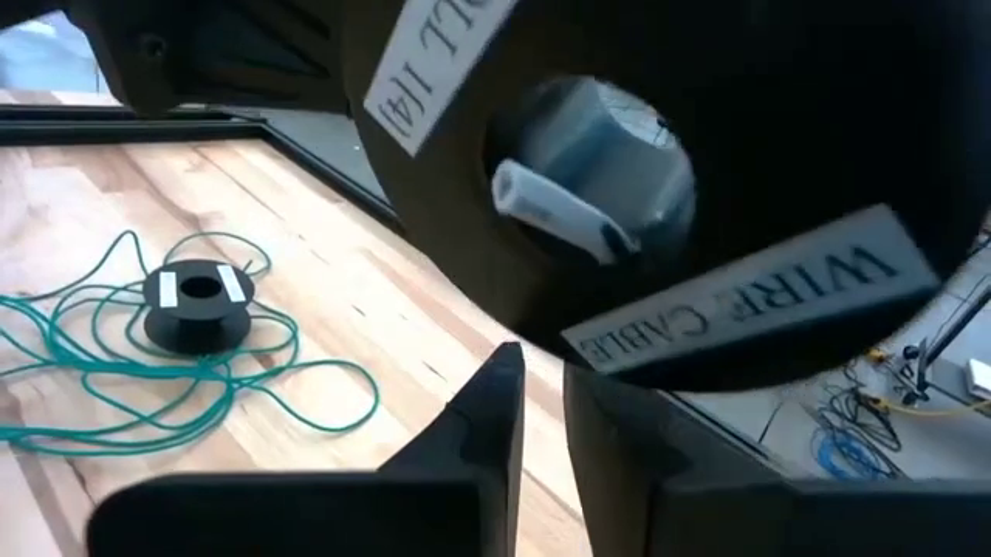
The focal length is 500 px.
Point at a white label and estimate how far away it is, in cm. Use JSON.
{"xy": [852, 265], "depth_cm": 4.4}
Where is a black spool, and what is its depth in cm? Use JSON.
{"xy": [197, 291], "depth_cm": 34.8}
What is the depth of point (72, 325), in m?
0.340
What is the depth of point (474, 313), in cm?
48.5
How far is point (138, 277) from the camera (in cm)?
39.9
